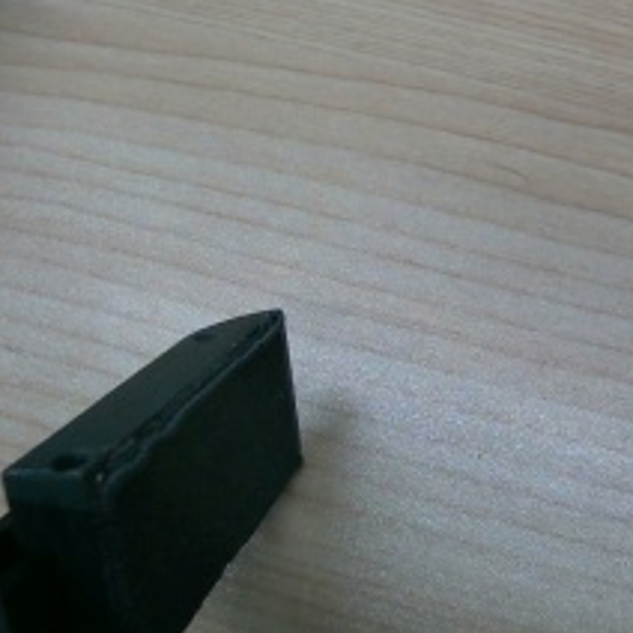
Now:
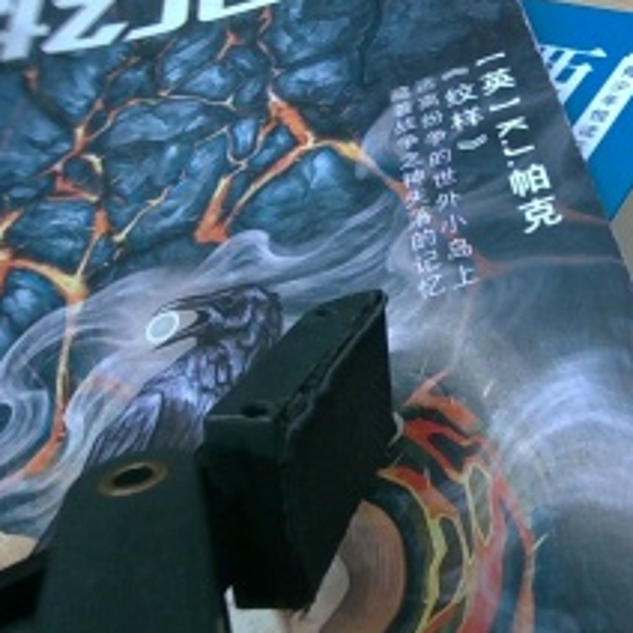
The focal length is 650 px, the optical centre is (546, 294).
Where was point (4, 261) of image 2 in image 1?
out of view
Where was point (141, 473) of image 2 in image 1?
on the gripper
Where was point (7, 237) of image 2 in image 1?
out of view
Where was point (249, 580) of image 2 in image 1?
on the gripper
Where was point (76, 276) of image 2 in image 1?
out of view
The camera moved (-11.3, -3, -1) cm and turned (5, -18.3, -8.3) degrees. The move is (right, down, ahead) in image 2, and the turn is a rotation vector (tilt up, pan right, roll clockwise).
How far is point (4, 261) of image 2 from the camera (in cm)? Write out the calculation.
In image 1: out of view, so can't triangulate
Estimated depth ≈ 13.5 cm
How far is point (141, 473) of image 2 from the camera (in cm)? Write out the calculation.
In image 1: it moves with the camera, so can't triangulate
Estimated depth ≈ 6.3 cm
